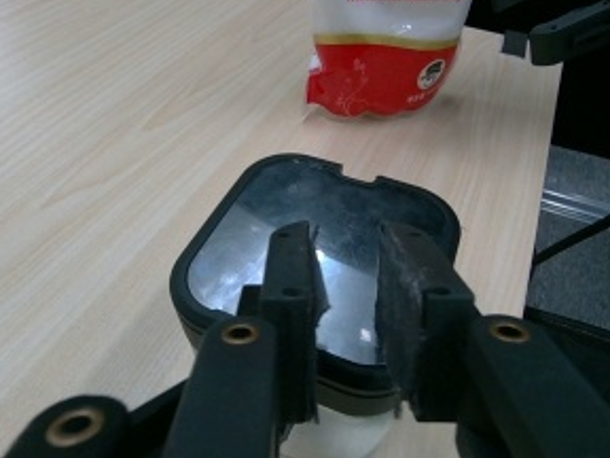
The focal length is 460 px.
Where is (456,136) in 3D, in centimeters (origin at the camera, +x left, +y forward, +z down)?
(-10.6, 31.9, -6.4)

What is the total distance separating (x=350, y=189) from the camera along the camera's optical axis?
0.484 ft

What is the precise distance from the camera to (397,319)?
87mm

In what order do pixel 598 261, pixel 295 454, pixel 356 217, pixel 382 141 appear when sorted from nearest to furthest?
pixel 356 217, pixel 295 454, pixel 382 141, pixel 598 261

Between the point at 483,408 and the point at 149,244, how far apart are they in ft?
0.690

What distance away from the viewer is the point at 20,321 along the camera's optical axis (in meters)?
0.214

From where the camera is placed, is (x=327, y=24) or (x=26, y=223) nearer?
(x=26, y=223)

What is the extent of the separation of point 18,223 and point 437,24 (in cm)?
26.6

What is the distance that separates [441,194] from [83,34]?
337 millimetres

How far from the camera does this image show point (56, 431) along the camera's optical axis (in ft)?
0.186

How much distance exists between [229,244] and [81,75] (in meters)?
0.293

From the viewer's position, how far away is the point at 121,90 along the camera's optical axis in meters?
0.344

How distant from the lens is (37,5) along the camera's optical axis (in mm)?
435

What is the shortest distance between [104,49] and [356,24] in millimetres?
230

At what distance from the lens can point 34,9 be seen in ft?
1.413

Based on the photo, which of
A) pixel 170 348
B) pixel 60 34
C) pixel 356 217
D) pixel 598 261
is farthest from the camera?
pixel 598 261

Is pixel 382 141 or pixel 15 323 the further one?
pixel 382 141

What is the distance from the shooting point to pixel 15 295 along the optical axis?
223 mm

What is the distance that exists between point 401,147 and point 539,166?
3.56 inches

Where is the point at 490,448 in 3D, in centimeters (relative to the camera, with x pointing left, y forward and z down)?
(-2.8, 6.8, 3.3)

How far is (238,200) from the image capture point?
148 mm

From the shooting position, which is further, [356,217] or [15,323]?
[15,323]

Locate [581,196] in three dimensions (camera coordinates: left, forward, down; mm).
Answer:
(-627, 1029, -74)
